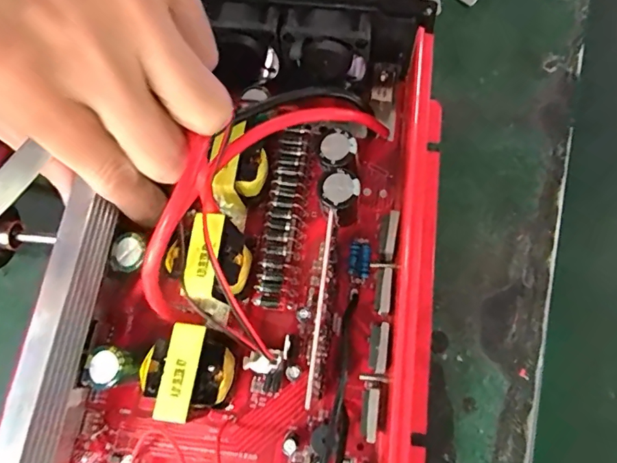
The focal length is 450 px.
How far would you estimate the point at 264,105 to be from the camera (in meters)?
0.191

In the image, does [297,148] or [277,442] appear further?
[297,148]

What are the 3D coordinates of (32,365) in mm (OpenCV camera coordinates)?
(-94, 46, 162)

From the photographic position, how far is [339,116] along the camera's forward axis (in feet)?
0.632

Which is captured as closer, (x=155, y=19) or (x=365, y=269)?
(x=155, y=19)

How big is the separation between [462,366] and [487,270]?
0.156ft

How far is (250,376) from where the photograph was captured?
0.636ft

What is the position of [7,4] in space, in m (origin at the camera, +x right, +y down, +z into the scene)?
(-0.081, -0.061, 0.127)

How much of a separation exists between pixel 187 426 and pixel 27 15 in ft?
0.511

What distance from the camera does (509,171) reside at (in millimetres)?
232

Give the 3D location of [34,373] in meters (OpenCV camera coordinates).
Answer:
(-0.093, 0.049, 0.162)

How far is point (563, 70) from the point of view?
24.5 centimetres

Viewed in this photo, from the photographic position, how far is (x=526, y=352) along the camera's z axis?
0.205 metres

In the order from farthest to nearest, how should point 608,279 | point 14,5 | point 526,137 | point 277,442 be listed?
point 608,279 → point 526,137 → point 277,442 → point 14,5

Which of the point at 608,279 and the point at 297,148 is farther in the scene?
the point at 608,279

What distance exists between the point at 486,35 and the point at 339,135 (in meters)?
0.136

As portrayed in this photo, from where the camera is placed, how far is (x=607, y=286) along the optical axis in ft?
3.408

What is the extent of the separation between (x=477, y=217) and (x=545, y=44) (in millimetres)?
115

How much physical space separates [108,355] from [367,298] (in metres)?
0.106

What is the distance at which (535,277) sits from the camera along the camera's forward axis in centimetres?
21.3

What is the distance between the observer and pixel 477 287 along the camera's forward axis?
0.708 ft

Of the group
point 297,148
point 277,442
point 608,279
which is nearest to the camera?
point 277,442
